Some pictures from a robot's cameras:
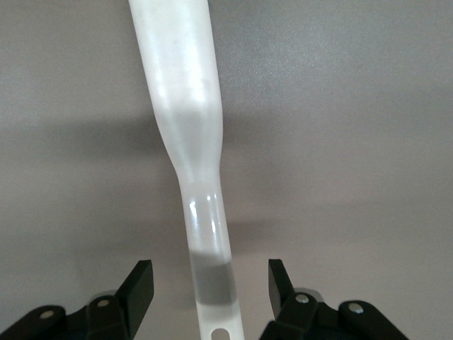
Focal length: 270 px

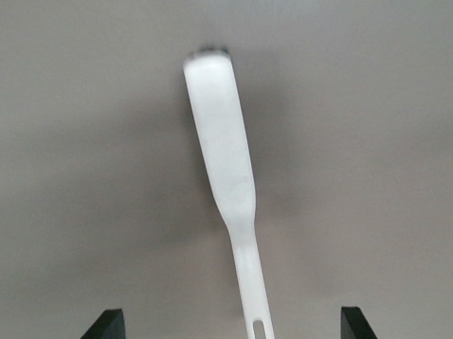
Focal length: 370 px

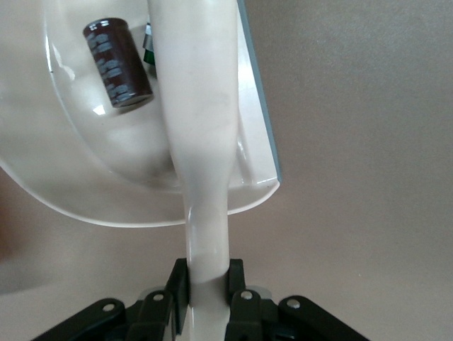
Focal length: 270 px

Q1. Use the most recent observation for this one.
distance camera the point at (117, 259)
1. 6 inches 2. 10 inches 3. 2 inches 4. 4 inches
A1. 2

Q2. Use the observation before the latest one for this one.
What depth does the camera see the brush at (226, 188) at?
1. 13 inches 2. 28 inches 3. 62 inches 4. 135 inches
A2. 1

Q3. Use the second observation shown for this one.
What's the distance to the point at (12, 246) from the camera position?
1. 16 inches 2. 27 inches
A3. 1

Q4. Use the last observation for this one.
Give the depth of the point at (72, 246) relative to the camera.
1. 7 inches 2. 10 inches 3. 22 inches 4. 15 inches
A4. 2

